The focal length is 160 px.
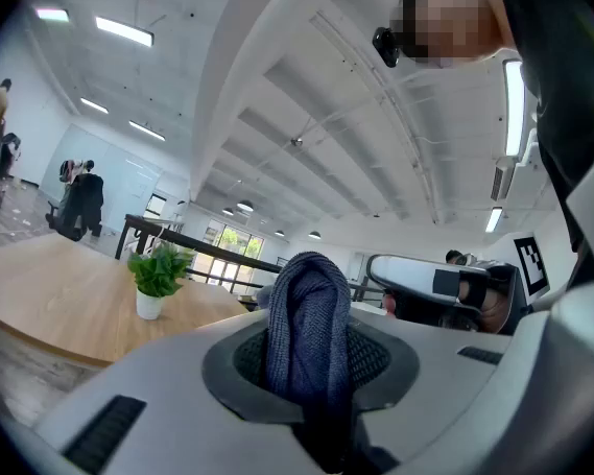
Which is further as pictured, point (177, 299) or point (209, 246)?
point (209, 246)

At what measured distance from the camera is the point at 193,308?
64.6 cm

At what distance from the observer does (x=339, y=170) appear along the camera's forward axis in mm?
3598

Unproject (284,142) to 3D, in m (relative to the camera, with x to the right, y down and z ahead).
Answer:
(-0.309, -2.176, 3.271)

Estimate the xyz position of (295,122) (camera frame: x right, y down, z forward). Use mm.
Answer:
(-46, -2232, 2645)

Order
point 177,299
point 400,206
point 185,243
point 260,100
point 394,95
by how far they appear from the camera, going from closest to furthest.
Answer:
point 177,299 < point 185,243 < point 394,95 < point 260,100 < point 400,206

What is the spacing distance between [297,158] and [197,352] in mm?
3997

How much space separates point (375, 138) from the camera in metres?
2.320

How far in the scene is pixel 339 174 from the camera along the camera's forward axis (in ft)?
12.335

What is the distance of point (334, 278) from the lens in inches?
3.48

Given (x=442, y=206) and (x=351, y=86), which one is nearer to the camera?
(x=351, y=86)

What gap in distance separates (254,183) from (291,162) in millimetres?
1809

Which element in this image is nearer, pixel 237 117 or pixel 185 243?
pixel 185 243

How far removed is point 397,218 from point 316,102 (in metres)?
4.217

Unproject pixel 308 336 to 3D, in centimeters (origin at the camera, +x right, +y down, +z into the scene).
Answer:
(0.6, 5.5, 7.9)

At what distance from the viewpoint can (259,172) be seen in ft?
14.934

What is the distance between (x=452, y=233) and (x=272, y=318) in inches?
208.17

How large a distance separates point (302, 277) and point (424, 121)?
9.500 feet

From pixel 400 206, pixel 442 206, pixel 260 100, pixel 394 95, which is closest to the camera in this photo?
pixel 394 95

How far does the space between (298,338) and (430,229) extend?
5.365 m

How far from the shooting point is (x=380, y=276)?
121 millimetres

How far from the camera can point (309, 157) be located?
353.0cm

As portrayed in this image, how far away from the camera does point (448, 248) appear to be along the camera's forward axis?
318.0 cm
